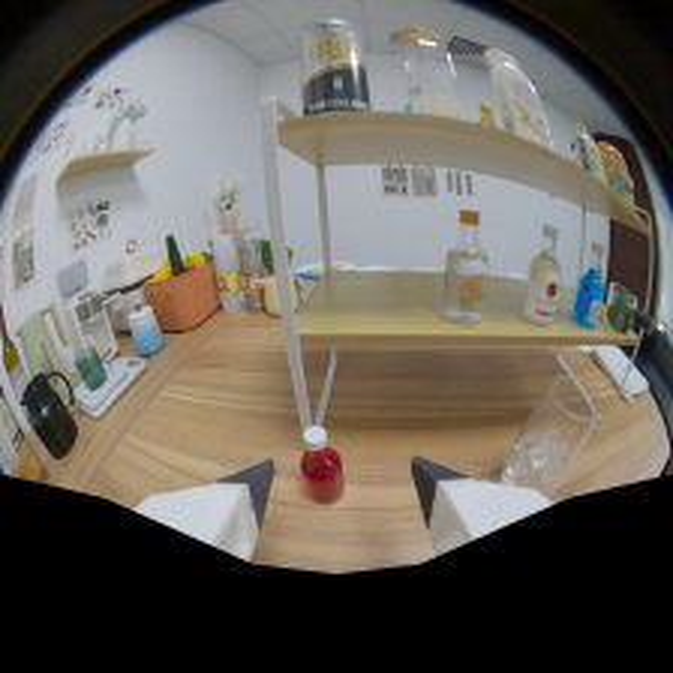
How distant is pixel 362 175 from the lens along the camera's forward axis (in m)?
1.657

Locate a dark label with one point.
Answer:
(334,70)

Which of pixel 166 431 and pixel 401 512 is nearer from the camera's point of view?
pixel 401 512

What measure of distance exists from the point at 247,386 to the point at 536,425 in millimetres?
398

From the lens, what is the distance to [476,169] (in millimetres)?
253

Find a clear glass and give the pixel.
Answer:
[542,443]

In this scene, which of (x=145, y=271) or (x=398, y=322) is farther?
(x=145, y=271)

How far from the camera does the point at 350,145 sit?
194 mm

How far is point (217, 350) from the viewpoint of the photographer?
0.518m

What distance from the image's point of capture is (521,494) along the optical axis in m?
0.063

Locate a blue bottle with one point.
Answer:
[590, 295]

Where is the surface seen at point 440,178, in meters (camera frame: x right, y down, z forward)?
(0.769, -1.189, 1.575)

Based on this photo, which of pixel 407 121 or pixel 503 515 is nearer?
pixel 503 515

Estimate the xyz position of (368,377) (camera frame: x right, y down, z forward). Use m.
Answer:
(0.050, 0.062, 0.414)

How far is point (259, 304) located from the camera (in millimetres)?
680

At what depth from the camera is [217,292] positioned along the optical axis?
69.4 centimetres

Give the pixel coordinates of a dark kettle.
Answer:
[49,413]

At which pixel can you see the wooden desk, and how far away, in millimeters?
(196, 413), 351 millimeters

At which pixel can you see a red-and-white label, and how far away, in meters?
[545,280], 0.178 meters

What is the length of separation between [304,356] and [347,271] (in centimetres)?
18.2

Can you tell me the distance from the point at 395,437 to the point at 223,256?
1.948ft

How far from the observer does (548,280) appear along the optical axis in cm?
17.6

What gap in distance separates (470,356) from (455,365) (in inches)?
1.88
